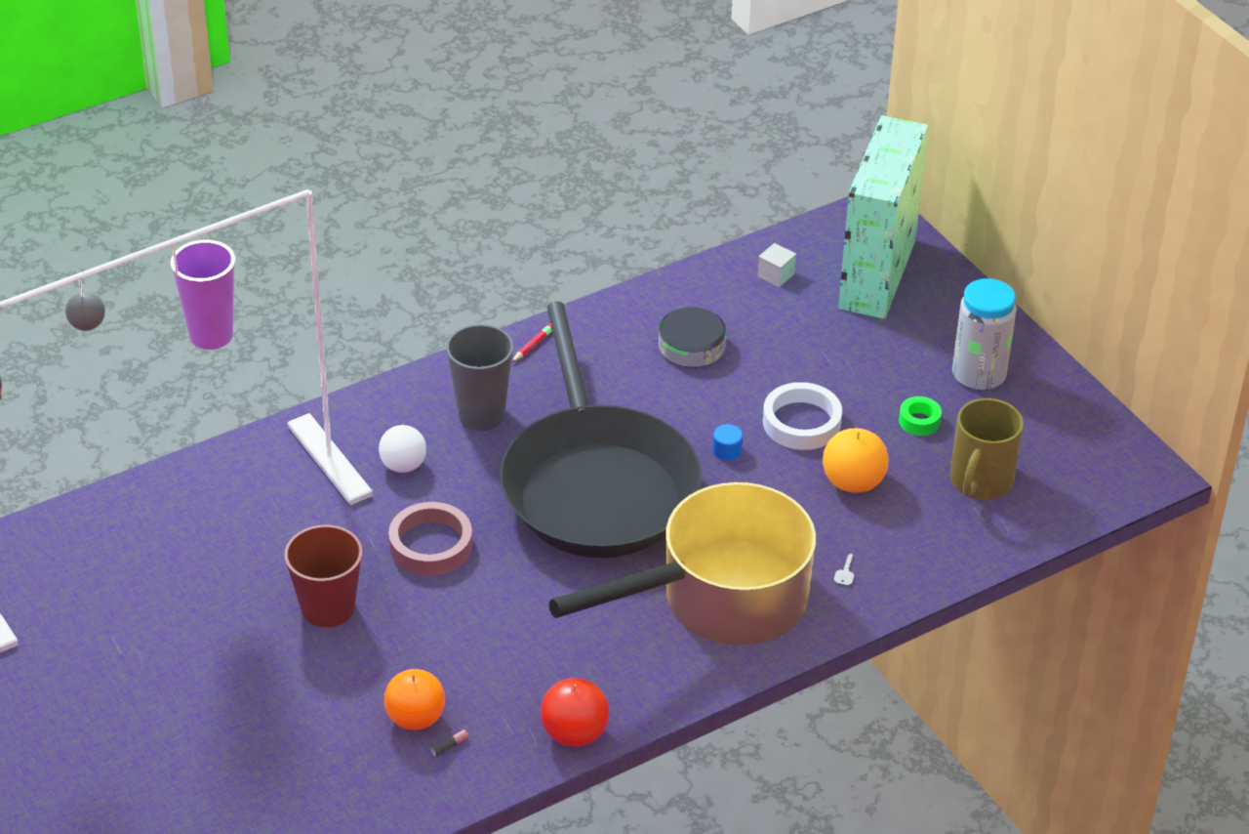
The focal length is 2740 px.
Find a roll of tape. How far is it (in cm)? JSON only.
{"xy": [802, 436], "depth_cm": 334.7}
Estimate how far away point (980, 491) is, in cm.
329.6
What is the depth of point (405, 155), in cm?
523.7
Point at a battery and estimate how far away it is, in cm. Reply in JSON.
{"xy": [449, 743], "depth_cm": 300.0}
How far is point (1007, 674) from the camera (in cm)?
393.8
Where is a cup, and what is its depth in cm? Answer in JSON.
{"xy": [325, 573], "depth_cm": 316.2}
